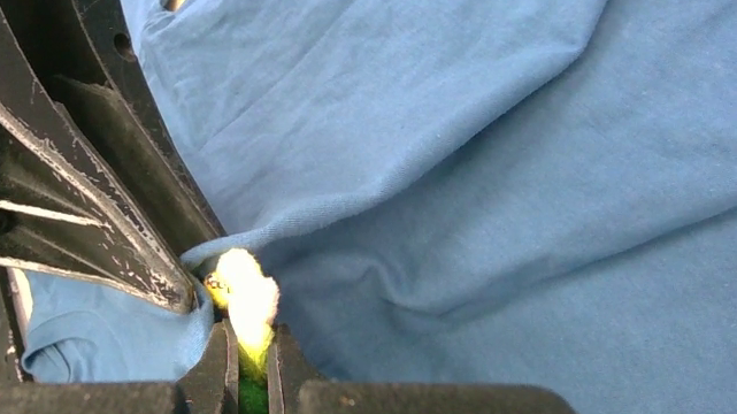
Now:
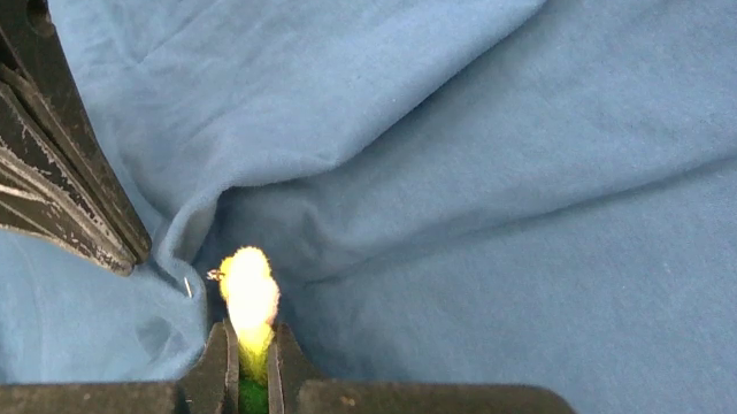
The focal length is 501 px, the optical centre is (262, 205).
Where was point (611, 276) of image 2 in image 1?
[713, 314]
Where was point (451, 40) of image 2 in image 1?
[490, 92]
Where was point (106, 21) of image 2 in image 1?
[178, 122]
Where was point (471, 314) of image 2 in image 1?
[559, 368]
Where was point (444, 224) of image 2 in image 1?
[511, 274]
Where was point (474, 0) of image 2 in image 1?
[509, 50]
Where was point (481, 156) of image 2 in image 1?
[540, 201]
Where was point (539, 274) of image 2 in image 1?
[628, 318]
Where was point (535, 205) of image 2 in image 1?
[606, 244]
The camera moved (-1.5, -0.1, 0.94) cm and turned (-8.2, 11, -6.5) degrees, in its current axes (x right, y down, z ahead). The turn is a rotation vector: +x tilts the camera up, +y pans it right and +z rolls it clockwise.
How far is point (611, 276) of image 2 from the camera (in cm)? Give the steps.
In image 1: (713, 314)
Lens distortion: small
Corrected for the turn = (713, 314) rotated by (8.2, -11, 6.5) degrees = (546, 269)
Shift in x = 546 - 611 = -65 px
Pixels from centre = 546 - 262 = 284 px
Depth = (focal length * move right - pixels from centre * move ahead) / shift = (501 * (-1.5) - 284 * 0.94) / (-65) = (-751.5 - 266.96) / (-65) = -1018.46 / (-65) = 15.7 cm
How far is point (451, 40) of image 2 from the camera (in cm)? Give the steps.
In image 1: (490, 92)
Lens distortion: small
Corrected for the turn = (490, 92) rotated by (8.2, -11, 6.5) degrees = (403, 45)
Shift in x = 403 - 451 = -48 px
Pixels from centre = 403 - 262 = 141 px
Depth = (focal length * move right - pixels from centre * move ahead) / shift = (501 * (-1.5) - 141 * 0.94) / (-48) = (-751.5 - 132.54) / (-48) = -884.04 / (-48) = 18.4 cm
